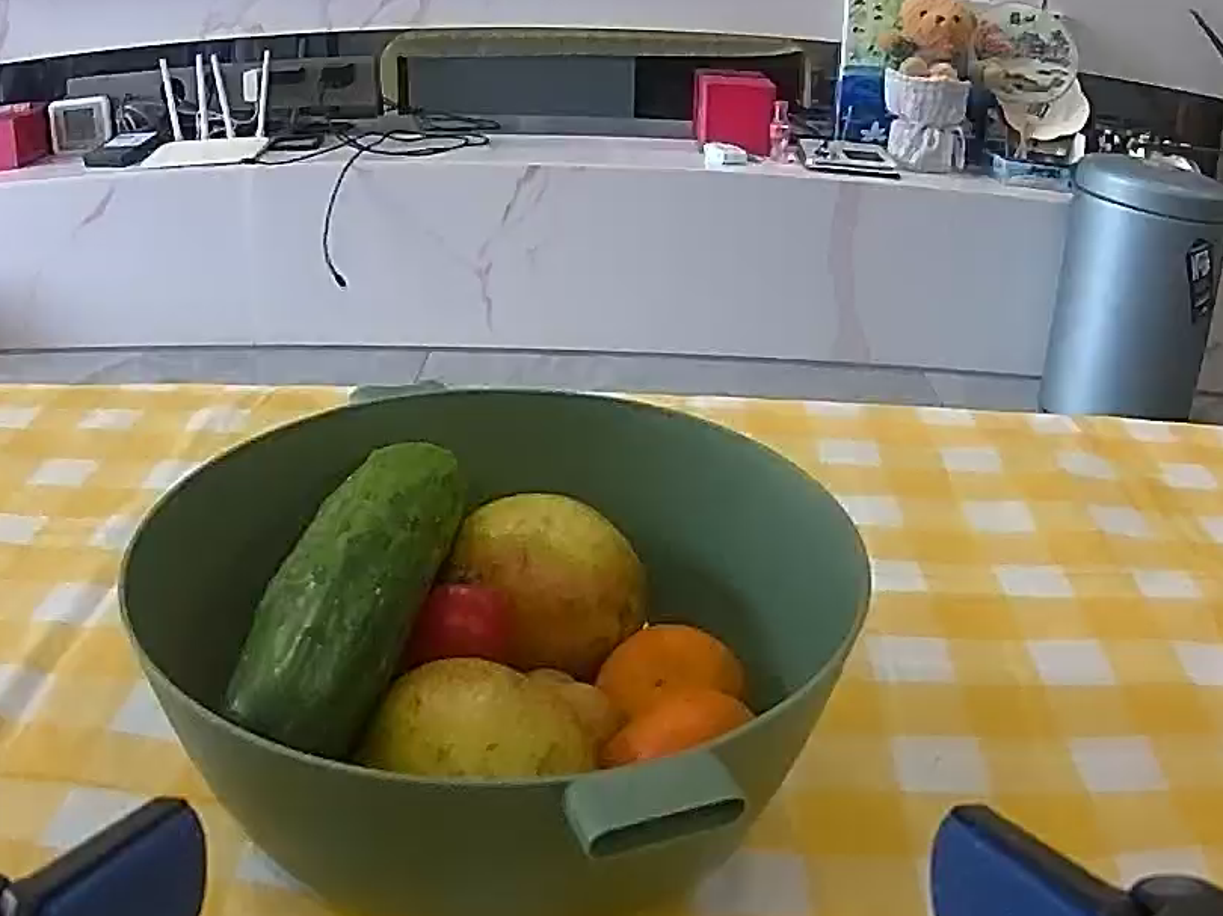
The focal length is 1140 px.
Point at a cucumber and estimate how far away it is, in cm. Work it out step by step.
Position in the image: (349, 598)
Opposite edges: (280, 562), (415, 618)
Size in pixels = √((415 - 280)² + (618 - 562)²) = 146 px
True size ≈ 3.8 cm
Depth = focal length · true size / size in pixels = 1140 · 3.8 / 146 = 29.7 cm
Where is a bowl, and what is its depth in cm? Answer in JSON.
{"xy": [711, 568], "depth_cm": 36.4}
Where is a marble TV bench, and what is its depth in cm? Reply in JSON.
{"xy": [440, 251], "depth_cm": 171.6}
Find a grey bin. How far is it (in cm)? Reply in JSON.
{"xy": [1134, 281], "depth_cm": 144.0}
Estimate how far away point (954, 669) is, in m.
0.39
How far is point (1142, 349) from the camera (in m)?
1.48
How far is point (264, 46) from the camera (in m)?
1.80
